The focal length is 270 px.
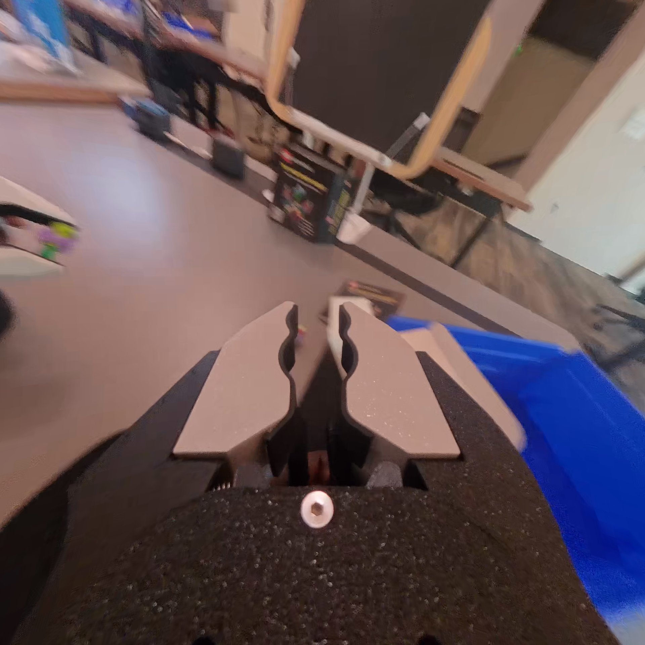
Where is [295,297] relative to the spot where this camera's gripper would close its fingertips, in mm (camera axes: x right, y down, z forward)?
(-39, -29, 261)

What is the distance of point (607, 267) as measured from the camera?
3720mm

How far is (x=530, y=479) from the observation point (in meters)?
0.060

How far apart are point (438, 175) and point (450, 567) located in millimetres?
1923

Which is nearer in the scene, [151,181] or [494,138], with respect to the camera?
[151,181]

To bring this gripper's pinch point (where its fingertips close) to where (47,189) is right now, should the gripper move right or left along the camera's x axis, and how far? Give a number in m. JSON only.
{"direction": "left", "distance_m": 0.400}

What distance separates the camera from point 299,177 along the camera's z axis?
47.2 centimetres

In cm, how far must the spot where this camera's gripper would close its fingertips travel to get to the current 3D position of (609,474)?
40.1

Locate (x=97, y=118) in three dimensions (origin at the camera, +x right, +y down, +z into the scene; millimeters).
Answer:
(-504, -458, 607)

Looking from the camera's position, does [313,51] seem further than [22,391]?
Yes

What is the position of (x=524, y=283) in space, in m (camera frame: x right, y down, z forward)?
(2.024, -0.395, 2.706)

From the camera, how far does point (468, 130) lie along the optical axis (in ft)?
7.846

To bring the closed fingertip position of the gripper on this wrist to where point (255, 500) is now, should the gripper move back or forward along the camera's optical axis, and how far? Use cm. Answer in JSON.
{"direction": "back", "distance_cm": 9.4}

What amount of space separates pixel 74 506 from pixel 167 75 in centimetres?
281.4

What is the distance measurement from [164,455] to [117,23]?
2.842 m

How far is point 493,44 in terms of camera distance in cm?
348.0

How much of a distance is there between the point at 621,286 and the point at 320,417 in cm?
531.3

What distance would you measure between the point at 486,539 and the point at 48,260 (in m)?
0.281

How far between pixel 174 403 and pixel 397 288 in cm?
48.8

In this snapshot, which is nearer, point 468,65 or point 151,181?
point 468,65

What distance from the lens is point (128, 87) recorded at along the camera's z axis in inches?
27.76

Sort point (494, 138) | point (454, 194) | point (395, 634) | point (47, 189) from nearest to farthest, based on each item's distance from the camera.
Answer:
point (395, 634), point (47, 189), point (454, 194), point (494, 138)

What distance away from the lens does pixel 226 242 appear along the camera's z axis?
446 mm

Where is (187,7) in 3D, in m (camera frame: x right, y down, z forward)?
(-1.031, -2.410, 2.069)

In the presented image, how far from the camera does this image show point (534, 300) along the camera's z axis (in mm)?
2477

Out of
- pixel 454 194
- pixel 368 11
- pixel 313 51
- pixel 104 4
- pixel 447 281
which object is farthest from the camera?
pixel 104 4

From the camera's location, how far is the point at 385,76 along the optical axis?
17.88 inches
